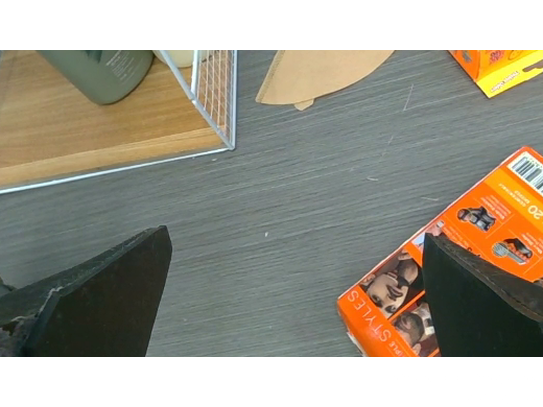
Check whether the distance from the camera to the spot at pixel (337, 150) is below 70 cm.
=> yes
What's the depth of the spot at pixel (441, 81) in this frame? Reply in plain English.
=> The depth is 37 cm.
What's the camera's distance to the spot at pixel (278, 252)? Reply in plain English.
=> 36 cm.
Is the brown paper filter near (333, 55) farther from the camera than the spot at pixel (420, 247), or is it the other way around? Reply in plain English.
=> the brown paper filter near (333, 55)
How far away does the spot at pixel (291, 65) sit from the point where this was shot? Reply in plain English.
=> Close to 43 cm.
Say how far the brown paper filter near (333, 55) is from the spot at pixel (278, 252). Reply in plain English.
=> Just about 19 cm.
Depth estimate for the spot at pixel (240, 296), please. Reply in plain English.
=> I'd say 35 cm.
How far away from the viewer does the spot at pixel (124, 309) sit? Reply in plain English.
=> Looks like 12 cm.
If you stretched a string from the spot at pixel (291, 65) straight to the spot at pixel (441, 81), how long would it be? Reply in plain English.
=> Looks like 14 cm.
